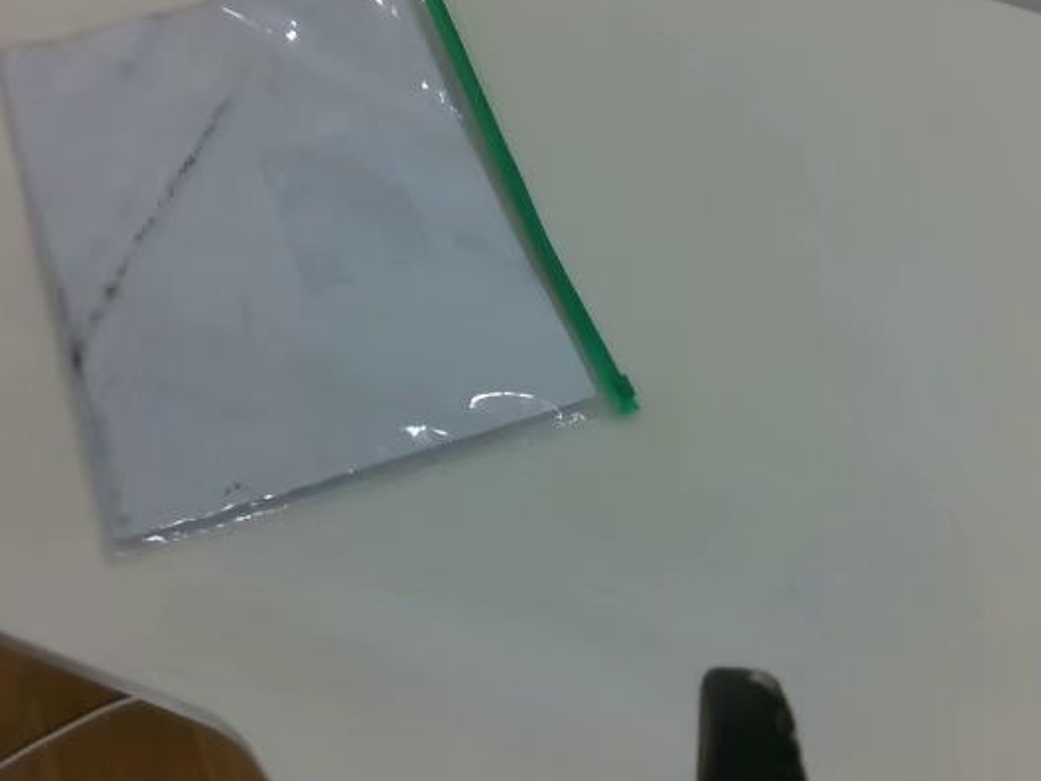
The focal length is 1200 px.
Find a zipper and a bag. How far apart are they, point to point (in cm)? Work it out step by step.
Zipper: pixel (519, 198), depth ≈ 61.5 cm
Bag: pixel (298, 277), depth ≈ 57.8 cm
Difference across the image ≈ 11.5 cm
Depth difference = 61.5 - 57.8 = 3.7 cm
Straight-line distance = √(difference across the image² + depth difference²) = √(11.5² + 3.7²) = 12.1 cm
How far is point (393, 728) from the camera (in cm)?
46.6
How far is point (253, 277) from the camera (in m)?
0.576
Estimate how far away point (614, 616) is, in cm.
49.8
